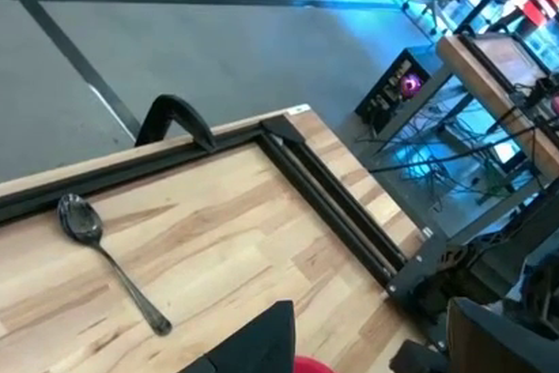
Operator: is the gripper right of the dark spoon near x=79, y=218
Write 1 for yes and 0 for no.
Robot: 1
Operator: Is the dark spoon near x=79, y=218 beyond where the jaws end up after a 14 cm advance along their pointing direction? Write 1 for yes and 0 for no.
Robot: 1
